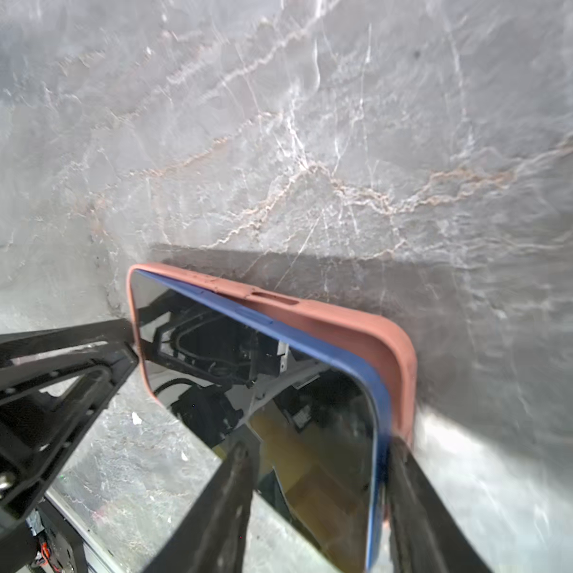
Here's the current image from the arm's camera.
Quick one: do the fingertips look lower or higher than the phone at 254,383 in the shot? Lower.
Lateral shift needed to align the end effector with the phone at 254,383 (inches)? Left: 0.8 inches.
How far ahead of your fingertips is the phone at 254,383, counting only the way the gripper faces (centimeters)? About 2.7 centimeters.
